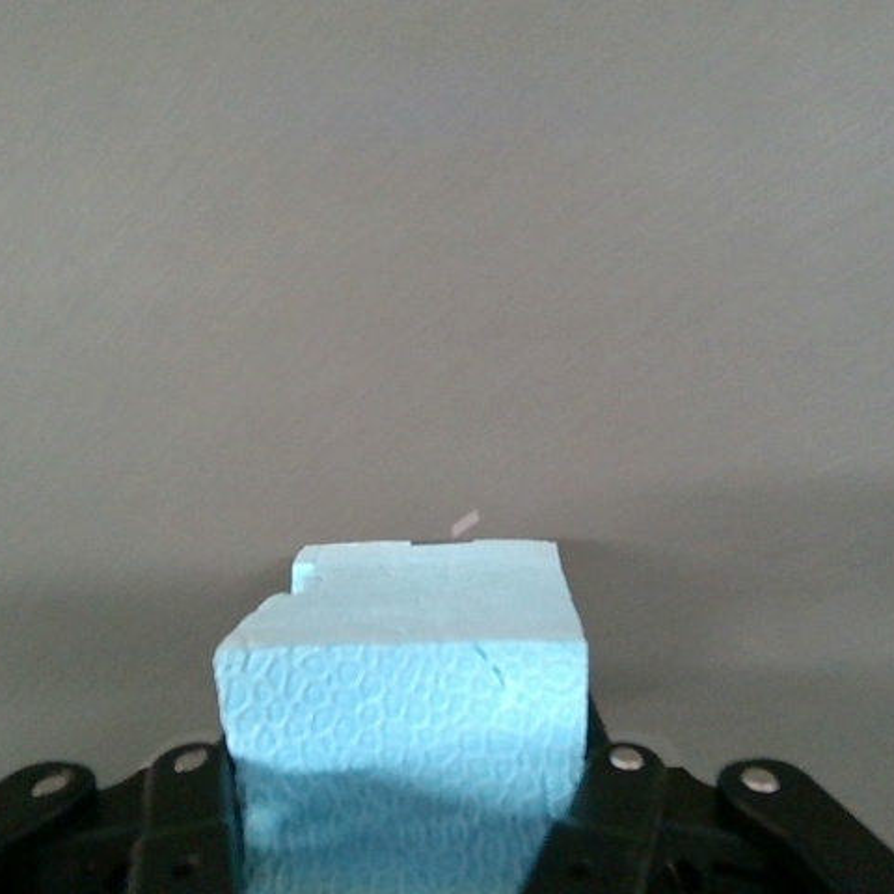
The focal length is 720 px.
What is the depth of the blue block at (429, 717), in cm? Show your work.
True span ~ 5.6 cm
Edge pixels: (222, 717), (585, 717)
Span in the image = 585 - 222 = 363 px
Depth = focal length * true span / span in the image = 720 * 5.6 / 363 = 11.1 cm
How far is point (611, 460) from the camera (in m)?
0.191
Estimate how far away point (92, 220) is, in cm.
19.0
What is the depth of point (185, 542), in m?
0.199
